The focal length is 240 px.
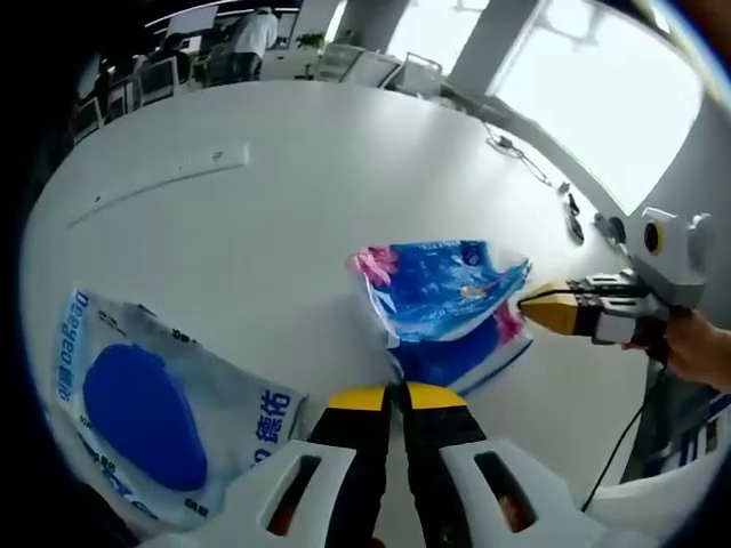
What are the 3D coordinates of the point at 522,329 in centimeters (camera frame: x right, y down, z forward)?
(11.5, 4.1, 18.2)

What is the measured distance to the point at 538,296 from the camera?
16.6 centimetres

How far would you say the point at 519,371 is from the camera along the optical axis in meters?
0.175

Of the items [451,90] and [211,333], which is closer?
[211,333]

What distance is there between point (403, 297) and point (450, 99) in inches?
87.92

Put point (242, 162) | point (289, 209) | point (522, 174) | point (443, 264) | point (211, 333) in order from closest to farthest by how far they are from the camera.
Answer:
point (211, 333), point (443, 264), point (289, 209), point (242, 162), point (522, 174)

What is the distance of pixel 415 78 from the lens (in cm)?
140.1

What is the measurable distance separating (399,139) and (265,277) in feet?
1.139

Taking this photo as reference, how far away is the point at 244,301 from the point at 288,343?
4.1 cm

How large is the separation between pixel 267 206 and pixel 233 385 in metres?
0.156

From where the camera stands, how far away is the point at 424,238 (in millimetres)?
232

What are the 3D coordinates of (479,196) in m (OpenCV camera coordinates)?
(0.139, -0.128, 0.335)

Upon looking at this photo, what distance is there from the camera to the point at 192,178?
0.602ft

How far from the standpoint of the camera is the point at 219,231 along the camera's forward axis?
162mm

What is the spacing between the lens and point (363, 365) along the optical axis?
0.143 m

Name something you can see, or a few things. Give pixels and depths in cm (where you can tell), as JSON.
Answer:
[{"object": "blue floral tissue pack", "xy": [440, 299], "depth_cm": 15.1}, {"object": "large white table", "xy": [286, 228], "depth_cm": 18.5}, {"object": "thin white strip", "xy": [159, 182]}]

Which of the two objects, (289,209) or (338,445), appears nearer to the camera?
(338,445)

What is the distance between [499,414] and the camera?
5.81 inches
